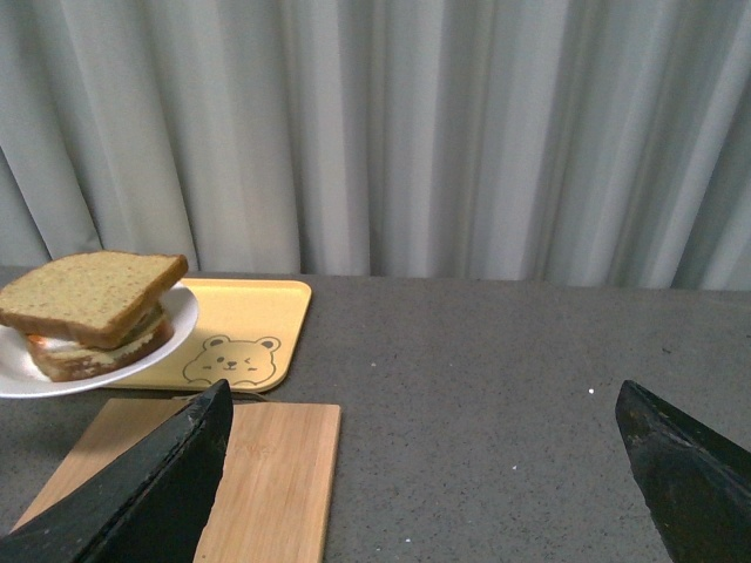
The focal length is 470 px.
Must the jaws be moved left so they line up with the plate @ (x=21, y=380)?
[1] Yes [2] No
1
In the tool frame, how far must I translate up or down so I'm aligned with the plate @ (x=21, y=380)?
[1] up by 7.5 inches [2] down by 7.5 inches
2
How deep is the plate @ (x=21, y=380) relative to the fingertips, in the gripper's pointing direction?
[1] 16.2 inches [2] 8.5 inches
2
